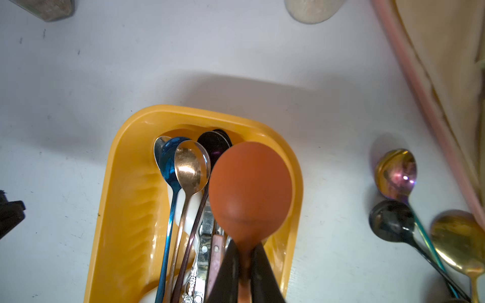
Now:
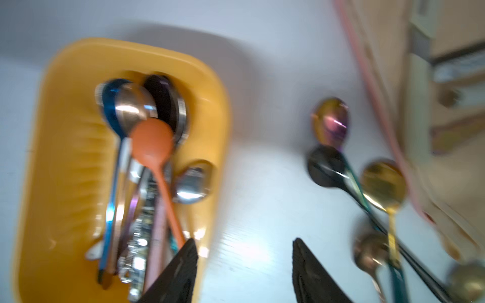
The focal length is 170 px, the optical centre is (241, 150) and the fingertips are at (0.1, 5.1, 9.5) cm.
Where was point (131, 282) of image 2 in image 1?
out of view
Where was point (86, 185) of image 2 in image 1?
[140, 235]
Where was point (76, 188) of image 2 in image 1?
[132, 240]
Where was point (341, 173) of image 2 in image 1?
[410, 229]
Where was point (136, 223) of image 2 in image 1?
[190, 276]
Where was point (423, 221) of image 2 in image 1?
out of view
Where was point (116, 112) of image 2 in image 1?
[175, 169]
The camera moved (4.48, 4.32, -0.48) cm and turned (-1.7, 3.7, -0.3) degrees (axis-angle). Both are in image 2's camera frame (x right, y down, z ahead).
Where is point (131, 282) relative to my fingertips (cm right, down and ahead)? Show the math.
In image 1: out of view, so can't triangulate
Depth ~ 17.5 cm
Right of the camera ~ -11.3 cm
Down from the camera ~ 12.7 cm
From the fingertips = (right, down, depth) - fingertips = (-11.3, 12.7, 17.5) - (0.1, 5.1, 9.5) = (-11.4, 7.6, 8.0) cm
Is that point where the fingertips would close? no
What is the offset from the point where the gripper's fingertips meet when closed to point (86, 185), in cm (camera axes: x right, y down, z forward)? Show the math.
In image 1: (140, 235)
Lens distortion: small, but non-square pixels can throw off triangulation
Depth ~ 17.8 cm
Right of the camera ~ -16.2 cm
Down from the camera ~ 3.4 cm
From the fingertips = (right, down, depth) - fingertips = (-16.2, 3.4, 17.8) - (0.1, 5.1, 9.5) = (-16.3, -1.7, 8.3) cm
Is that point where the fingertips would close? no
